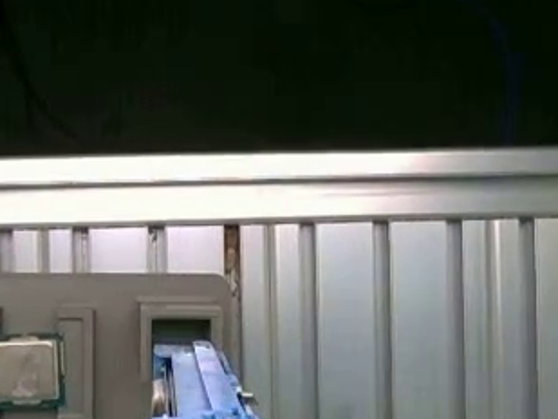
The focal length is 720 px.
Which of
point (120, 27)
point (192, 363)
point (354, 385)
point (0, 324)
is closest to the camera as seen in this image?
point (192, 363)

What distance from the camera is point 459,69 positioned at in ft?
4.282

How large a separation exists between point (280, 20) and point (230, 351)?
0.960m

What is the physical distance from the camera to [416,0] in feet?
4.241

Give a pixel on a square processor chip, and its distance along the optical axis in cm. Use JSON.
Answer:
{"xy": [26, 371], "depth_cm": 33.8}

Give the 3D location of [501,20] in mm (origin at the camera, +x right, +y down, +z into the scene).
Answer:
(379, -327, 1322)

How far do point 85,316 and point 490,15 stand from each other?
3.746ft

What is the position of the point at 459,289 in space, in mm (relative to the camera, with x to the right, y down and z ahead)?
(95, 44, 402)

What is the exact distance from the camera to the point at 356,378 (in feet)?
1.277

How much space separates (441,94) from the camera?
1.297 m

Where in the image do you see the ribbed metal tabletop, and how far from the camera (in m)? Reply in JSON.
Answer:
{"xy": [492, 391], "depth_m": 0.403}

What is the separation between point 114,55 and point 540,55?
2.432 feet

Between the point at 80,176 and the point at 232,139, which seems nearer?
the point at 80,176

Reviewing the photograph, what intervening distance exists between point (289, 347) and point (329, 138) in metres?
0.897

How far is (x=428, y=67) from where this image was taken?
50.95 inches

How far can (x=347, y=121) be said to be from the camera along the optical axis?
1262 mm

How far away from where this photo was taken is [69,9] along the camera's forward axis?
1.176 m

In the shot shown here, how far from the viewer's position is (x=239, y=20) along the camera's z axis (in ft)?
4.037

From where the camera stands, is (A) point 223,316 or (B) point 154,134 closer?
(A) point 223,316
